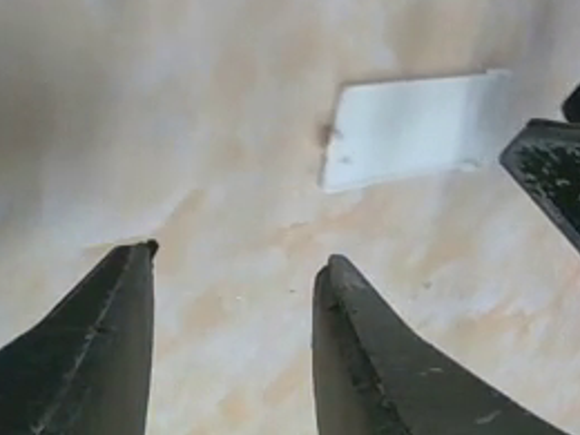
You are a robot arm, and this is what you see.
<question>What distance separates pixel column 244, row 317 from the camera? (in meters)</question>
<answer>0.208 m</answer>
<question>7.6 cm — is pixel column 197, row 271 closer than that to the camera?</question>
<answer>no</answer>
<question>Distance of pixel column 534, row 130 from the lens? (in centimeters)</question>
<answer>22.5 cm</answer>
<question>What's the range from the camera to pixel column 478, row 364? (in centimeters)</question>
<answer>30.6 cm</answer>
